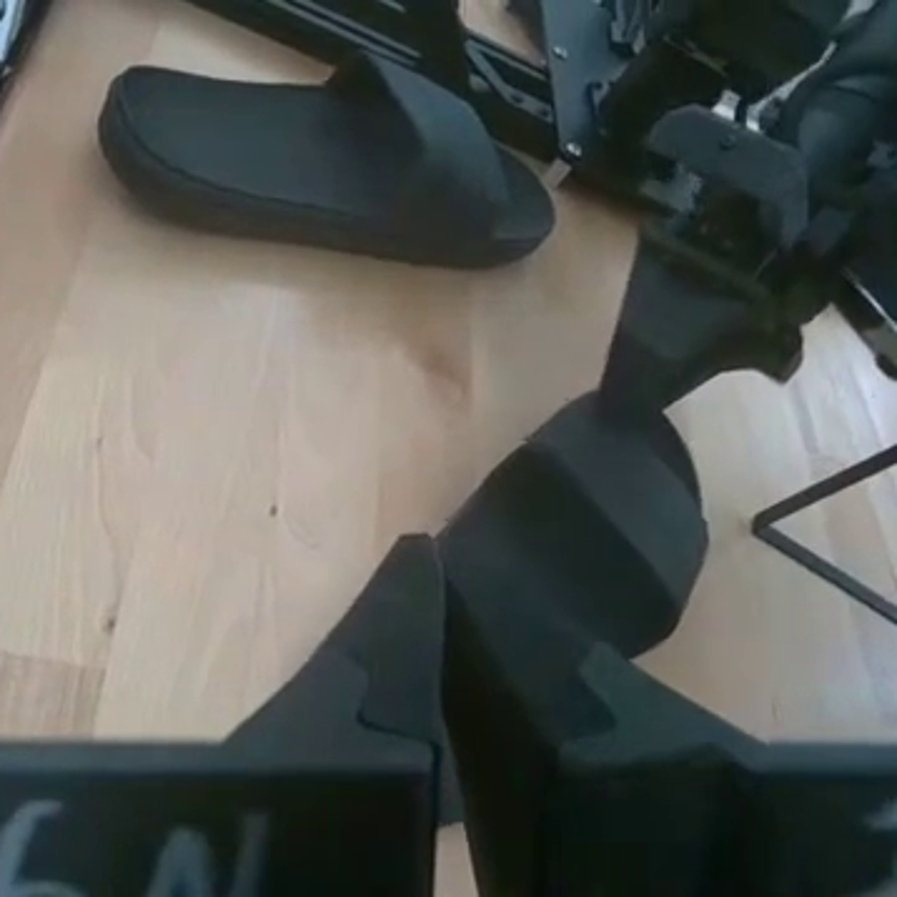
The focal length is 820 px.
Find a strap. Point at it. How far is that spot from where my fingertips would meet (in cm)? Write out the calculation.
Where the fingertips would meet: pixel (444, 586), depth ≈ 10.9 cm
Strap: pixel (454, 186), depth ≈ 38.3 cm
Forward = object depth - fingertip depth = 38.3 - 10.9 = 27.4 cm
Right of the fingertips ≈ 3.1 cm
Down from the fingertips ≈ -14.1 cm
Straight-line distance = √(forward² + right² + down²) = √(27.4² + 3.1² + (-14.1)²) = 31.0 cm
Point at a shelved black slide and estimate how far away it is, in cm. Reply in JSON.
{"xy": [354, 164], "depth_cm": 38.4}
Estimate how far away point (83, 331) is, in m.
0.319
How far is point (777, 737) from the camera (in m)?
0.371
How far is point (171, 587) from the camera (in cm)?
28.5
